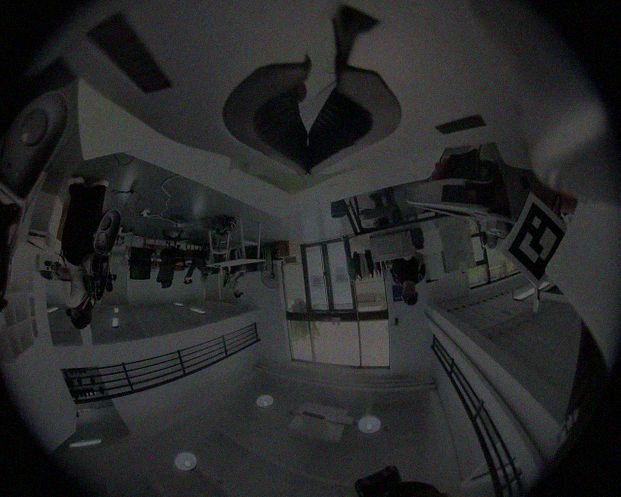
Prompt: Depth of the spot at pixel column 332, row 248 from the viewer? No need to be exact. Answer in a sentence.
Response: Looking through the camera, the spot at pixel column 332, row 248 is about 5.3 meters away.

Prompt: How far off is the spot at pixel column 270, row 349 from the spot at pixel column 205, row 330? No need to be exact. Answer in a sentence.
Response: The distance of the spot at pixel column 205, row 330 from the spot at pixel column 270, row 349 is about 3.0 meters.

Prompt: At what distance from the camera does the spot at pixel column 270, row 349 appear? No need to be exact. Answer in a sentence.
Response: The estimated depth of the spot at pixel column 270, row 349 from the camera is 5.5 meters.

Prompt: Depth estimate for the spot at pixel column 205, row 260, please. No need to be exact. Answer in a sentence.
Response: The distance from the camera to the spot at pixel column 205, row 260 is 3.7 meters.

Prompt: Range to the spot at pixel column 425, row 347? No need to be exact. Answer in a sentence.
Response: The spot at pixel column 425, row 347 has a depth from the camera of 3.2 meters.

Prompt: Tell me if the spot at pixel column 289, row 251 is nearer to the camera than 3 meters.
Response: Nope.

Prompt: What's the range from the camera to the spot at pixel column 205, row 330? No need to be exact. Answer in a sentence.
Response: The image puts the spot at pixel column 205, row 330 at a depth of 3.8 meters.

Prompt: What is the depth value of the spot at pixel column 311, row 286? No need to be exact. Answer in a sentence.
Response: The distance from the camera to the spot at pixel column 311, row 286 is 5.5 meters.

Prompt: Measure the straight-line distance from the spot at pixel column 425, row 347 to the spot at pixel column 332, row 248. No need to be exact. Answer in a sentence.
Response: Measured in 3D, the distance from the spot at pixel column 425, row 347 to the spot at pixel column 332, row 248 is 4.5 meters.

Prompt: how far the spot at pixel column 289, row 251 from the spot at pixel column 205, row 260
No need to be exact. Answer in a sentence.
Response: As the crow flies, the spot at pixel column 289, row 251 to the spot at pixel column 205, row 260 is 2.6 meters.

